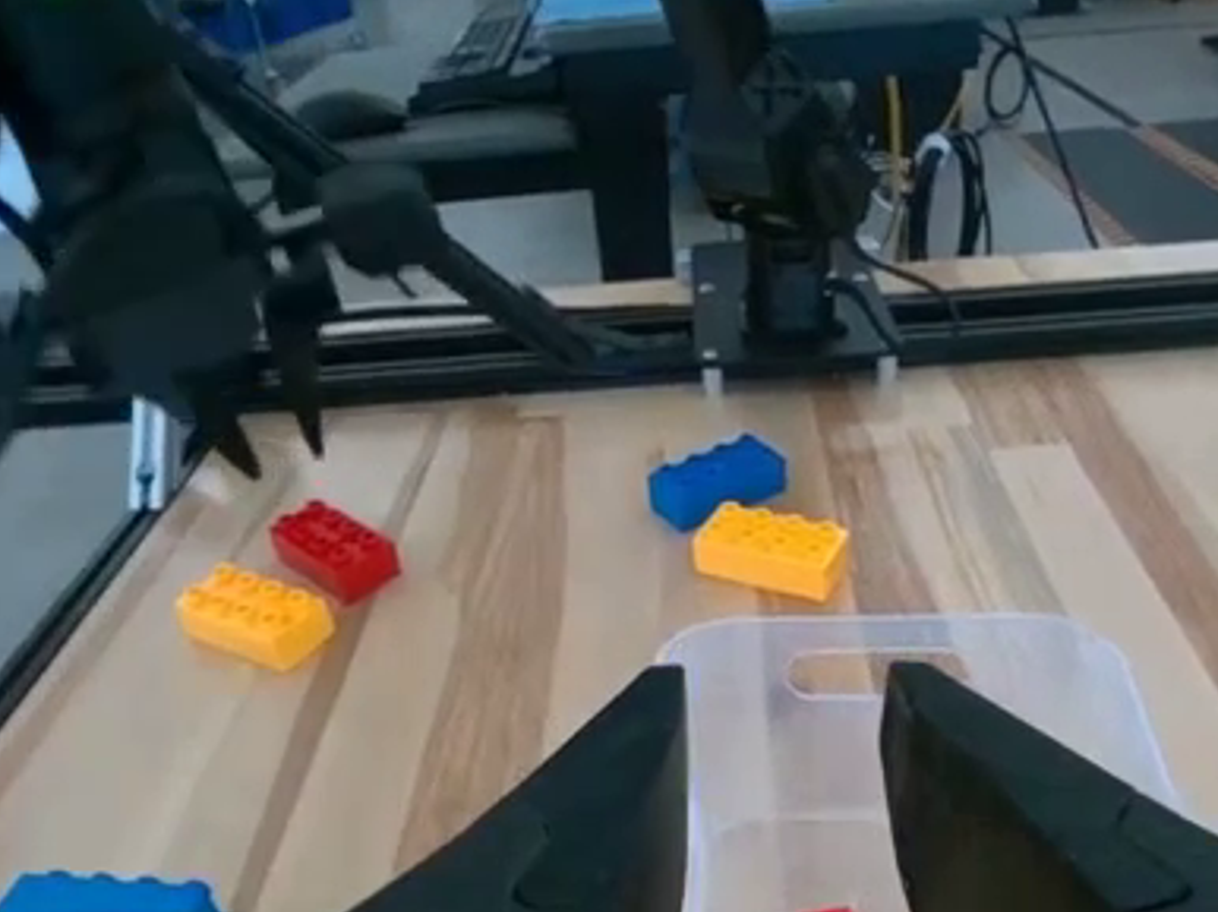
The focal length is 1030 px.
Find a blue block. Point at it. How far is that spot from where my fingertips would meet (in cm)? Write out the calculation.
Where the fingertips would meet: pixel (790, 704), depth ≈ 10.9 cm
Blue block: pixel (733, 471), depth ≈ 51.6 cm
Ahead = object depth − fingertip depth = 51.6 − 10.9 = 40.7 cm
Right of the fingertips ≈ 1.1 cm
Down from the fingertips ≈ -4.8 cm
Straight-line distance = √(ahead² + right² + down²) = √(40.7² + 1.1² + (-4.8)²) = 41.0 cm
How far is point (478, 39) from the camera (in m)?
1.223
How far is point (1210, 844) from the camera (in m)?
0.067
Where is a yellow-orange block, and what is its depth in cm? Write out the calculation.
Pixel: (777, 550)
Opposite edges: (695, 534), (844, 565)
Span in the image = √((844 − 695)² + (565 − 534)²) = 152 px
Actual span ≈ 6.9 cm
Depth = focal length × actual span / span in the image = 1030 × 6.9 / 152 = 46.8 cm
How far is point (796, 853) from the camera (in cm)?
34.5
